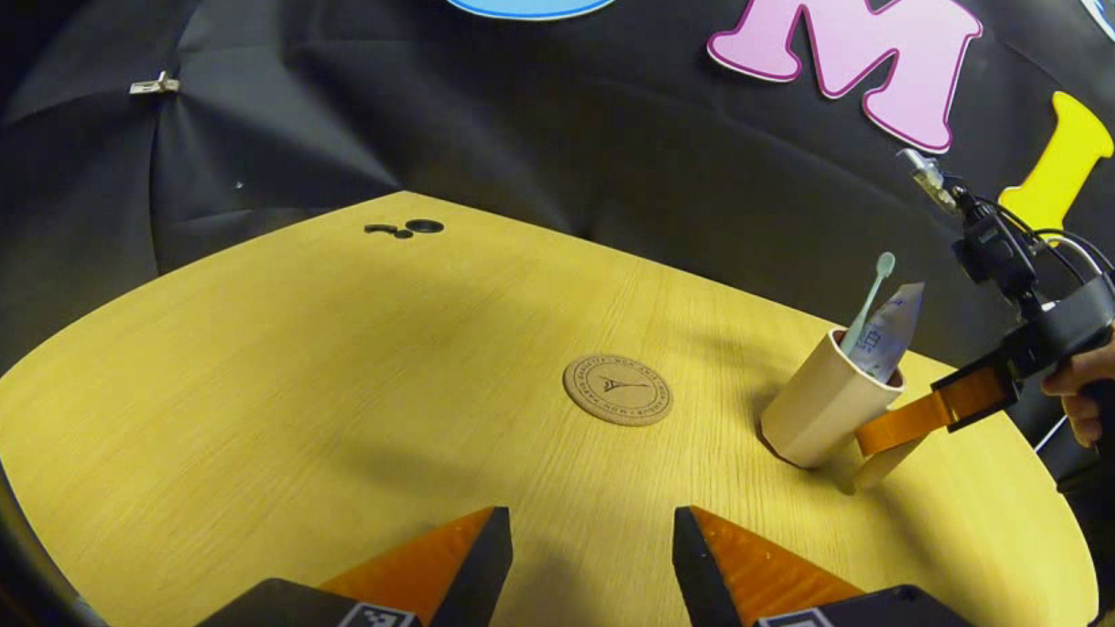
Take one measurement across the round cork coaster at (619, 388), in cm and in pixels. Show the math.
Physical span ≈ 8.9 cm
Edges: (564, 376), (672, 403)
Span in the image = sqrt((672 - 564)^2 + (403 - 376)^2) = 111 px
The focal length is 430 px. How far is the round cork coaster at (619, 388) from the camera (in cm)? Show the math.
Depth = focal length * physical span / span in the image = 430 * 8.9 / 111 = 34.5 cm
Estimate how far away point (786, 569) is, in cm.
9.5
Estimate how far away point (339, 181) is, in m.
0.608
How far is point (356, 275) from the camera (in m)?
0.395
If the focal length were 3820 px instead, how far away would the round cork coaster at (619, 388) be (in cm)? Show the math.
Depth = focal length * physical span / span in the image = 3820 * 8.9 / 111 = 306.3 cm
